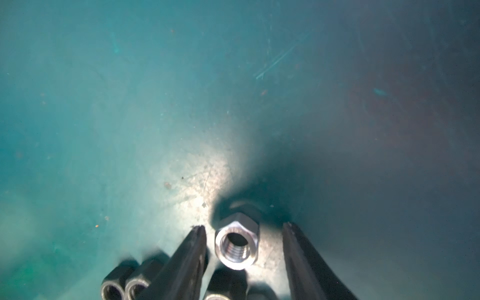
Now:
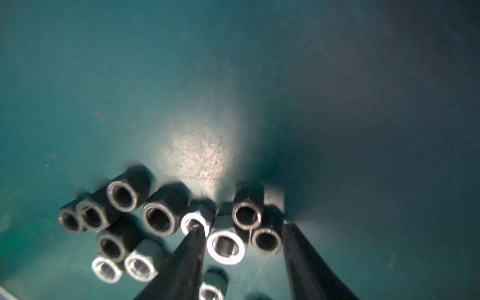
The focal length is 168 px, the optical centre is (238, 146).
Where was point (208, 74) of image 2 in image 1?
[292, 170]
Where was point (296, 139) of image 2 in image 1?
[376, 244]
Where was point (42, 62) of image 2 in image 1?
[123, 132]
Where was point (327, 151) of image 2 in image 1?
[408, 261]
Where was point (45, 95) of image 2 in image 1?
[117, 161]
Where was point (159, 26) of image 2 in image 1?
[250, 122]
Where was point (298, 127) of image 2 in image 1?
[379, 233]
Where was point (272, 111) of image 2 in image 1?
[354, 214]
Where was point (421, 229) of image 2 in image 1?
out of view
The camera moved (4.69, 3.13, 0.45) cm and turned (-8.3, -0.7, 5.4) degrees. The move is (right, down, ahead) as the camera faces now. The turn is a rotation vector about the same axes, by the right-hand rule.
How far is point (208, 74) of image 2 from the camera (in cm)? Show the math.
Same point in image 1: (292, 170)
Lens distortion: small, but non-square pixels can throw off triangulation
Estimated depth ≈ 8.8 cm
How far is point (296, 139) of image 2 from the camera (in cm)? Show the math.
Same point in image 1: (376, 244)
Lens distortion: small, but non-square pixels can throw off triangulation
Estimated depth ≈ 8.8 cm
